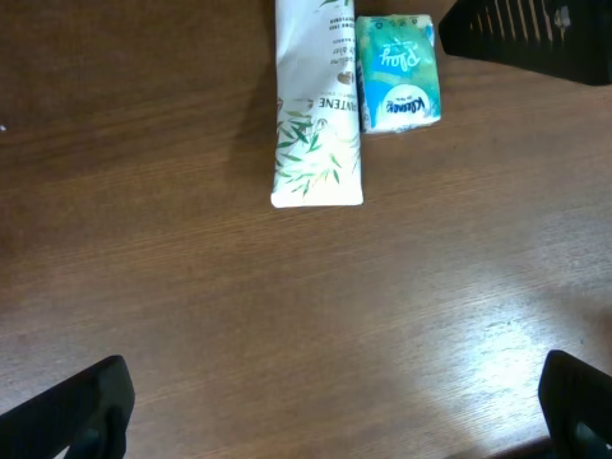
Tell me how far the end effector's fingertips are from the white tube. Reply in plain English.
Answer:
From the fingertips, the distance to the white tube comes to 0.195 m.
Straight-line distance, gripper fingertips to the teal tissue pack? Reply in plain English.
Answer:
Straight-line range from the fingertips to the teal tissue pack: 0.235 m.
